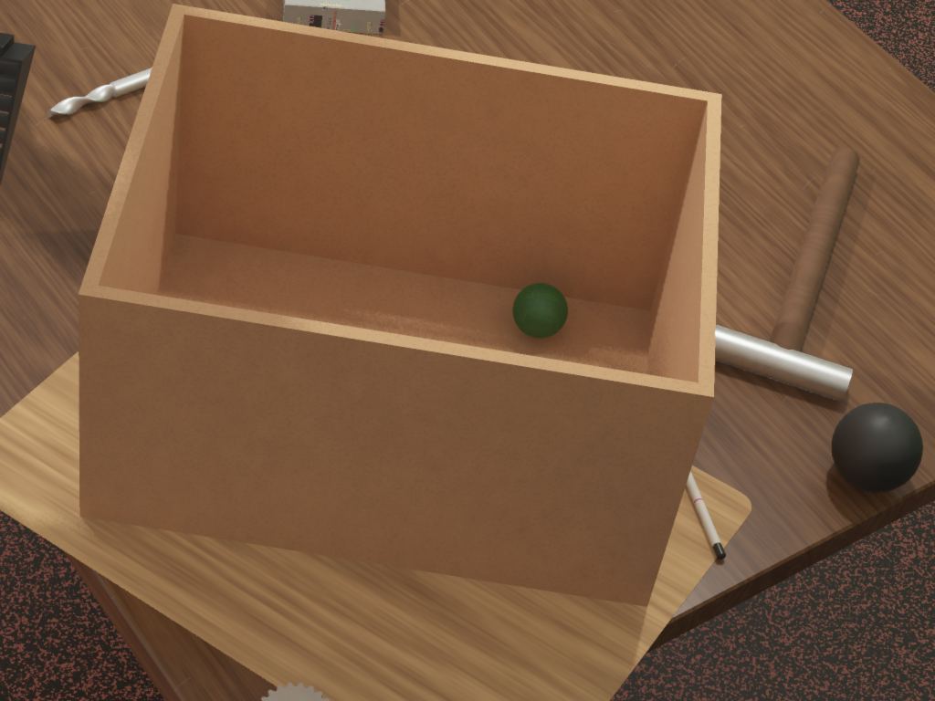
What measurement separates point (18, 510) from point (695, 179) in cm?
53.1

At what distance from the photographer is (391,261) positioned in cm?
167.3

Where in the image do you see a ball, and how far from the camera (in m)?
[540, 310], 1.616 m

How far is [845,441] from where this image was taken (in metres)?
1.554

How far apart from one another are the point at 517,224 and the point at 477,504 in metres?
0.290

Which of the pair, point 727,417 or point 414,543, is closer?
point 414,543

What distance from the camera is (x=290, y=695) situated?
4.504ft

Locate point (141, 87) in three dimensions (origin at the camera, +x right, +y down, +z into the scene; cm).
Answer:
(-27.4, -22.2, 178.9)

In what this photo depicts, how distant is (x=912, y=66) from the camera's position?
123.92 inches

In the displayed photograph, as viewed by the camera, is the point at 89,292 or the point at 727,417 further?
the point at 727,417

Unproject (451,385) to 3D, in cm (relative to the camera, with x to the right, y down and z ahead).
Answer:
(-1.0, 2.2, 134.3)

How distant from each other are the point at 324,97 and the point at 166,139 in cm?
12.0

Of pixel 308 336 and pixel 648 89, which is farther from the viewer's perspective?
pixel 648 89

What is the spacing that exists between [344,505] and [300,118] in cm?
31.2

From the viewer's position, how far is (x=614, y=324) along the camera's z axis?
5.472 feet

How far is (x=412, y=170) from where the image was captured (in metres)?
1.603

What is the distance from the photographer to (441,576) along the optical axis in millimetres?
1480

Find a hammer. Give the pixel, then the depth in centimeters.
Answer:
(801,299), 168.3 centimeters

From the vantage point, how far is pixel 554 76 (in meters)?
1.525
